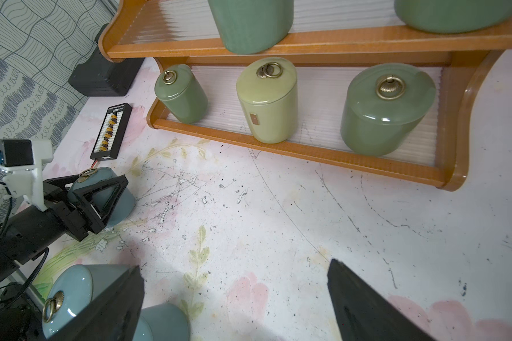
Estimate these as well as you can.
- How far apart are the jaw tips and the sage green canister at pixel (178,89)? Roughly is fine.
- 0.29 meters
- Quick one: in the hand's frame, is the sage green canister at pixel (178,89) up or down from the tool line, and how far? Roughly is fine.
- 0.05 meters up
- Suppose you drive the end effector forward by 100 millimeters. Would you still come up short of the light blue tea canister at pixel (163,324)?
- no
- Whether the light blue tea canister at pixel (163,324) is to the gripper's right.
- no
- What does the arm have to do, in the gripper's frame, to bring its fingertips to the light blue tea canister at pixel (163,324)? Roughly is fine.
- 0.09 meters left, 0.17 meters down, 0.06 meters forward
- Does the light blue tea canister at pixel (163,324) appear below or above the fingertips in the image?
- below
